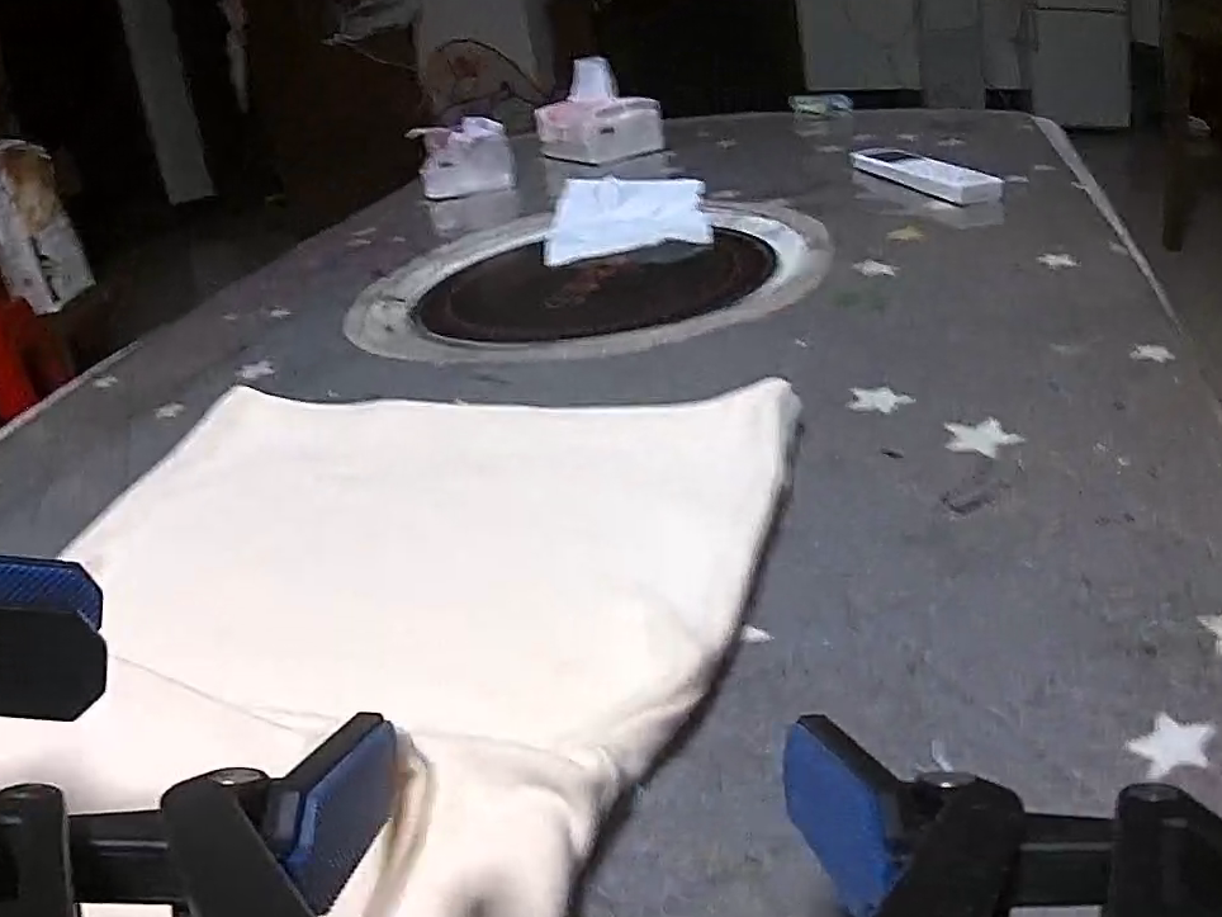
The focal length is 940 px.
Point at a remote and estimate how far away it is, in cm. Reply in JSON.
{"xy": [927, 175], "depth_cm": 64.8}
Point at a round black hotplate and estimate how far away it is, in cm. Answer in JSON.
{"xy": [591, 287], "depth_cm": 57.5}
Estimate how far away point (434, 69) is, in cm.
405.2
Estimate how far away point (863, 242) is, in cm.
56.7
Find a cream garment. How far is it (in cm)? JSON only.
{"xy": [464, 566], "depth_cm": 31.2}
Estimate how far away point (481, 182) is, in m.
0.87
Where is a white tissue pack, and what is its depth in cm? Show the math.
Pixel: (629, 217)
Opposite edges: (550, 225), (705, 203)
Size in pixels = √((705 - 550)² + (225 - 203)²) = 157 px
True size ≈ 11.8 cm
Depth = focal length · true size / size in pixels = 940 · 11.8 / 157 = 70.6 cm
